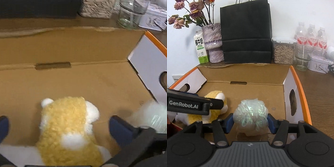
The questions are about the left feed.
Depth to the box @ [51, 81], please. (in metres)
0.263m
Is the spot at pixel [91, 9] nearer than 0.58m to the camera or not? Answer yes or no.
yes
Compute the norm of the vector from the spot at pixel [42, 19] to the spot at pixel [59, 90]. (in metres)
0.239m
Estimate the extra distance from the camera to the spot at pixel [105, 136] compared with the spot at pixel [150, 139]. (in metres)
0.131m
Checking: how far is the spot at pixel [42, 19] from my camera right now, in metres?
0.410m
